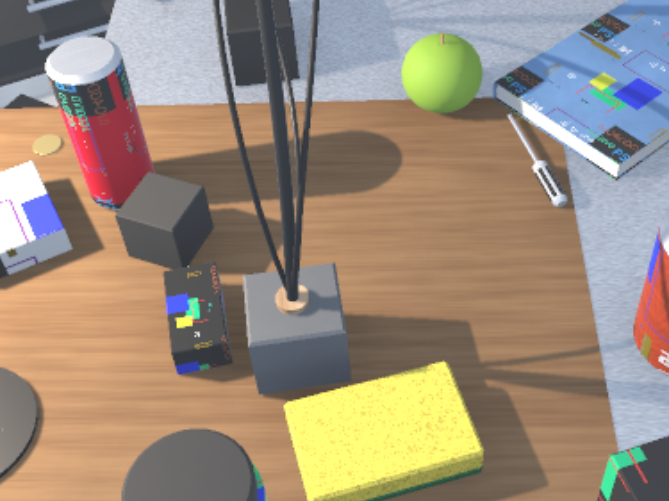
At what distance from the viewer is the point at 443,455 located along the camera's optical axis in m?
0.59

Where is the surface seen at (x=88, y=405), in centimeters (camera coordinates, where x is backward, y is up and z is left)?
(-65.9, -10.3, 16.3)

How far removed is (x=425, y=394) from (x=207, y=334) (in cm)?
15.1

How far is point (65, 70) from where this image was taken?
679mm

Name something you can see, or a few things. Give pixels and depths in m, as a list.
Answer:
- cube [165,221]: 0.698 m
- can [100,116]: 0.699 m

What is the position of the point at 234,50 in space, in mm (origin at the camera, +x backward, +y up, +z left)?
(-833, 171, 85)

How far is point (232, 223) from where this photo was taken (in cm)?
75.8

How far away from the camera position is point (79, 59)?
686mm

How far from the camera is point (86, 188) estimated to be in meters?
0.79

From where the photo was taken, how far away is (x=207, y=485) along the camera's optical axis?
0.48 metres

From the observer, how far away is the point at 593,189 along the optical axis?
757 millimetres

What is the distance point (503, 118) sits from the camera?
0.82m
